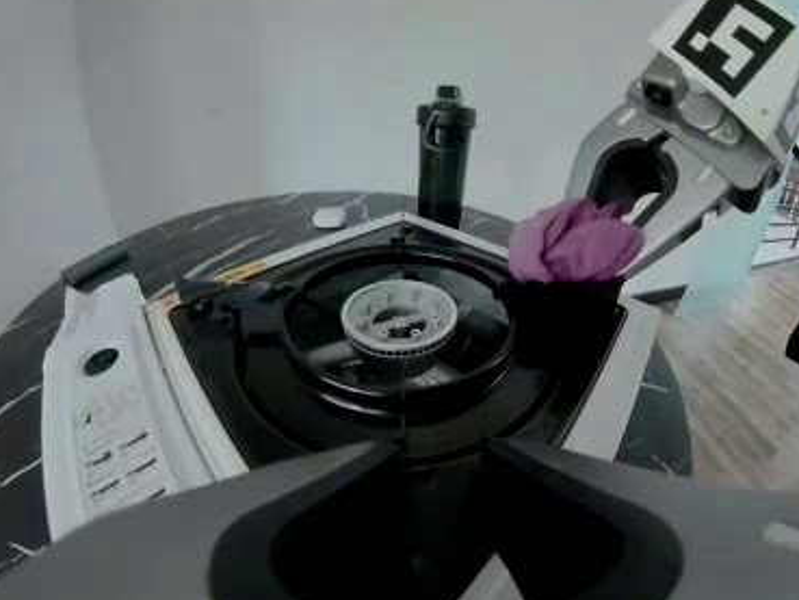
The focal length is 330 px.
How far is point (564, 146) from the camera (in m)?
1.008
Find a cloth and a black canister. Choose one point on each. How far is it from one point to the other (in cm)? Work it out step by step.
Cloth: pixel (574, 241), depth ≈ 18.4 cm
Black canister: pixel (442, 159), depth ≈ 45.0 cm
Offset in the image plane ≈ 16.9 cm
Depth offset = 45.0 - 18.4 = 26.6 cm
Straight-line distance = √(offset in the image plane² + depth offset²) = √(16.9² + 26.6²) = 31.5 cm
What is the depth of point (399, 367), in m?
0.163
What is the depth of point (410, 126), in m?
0.854
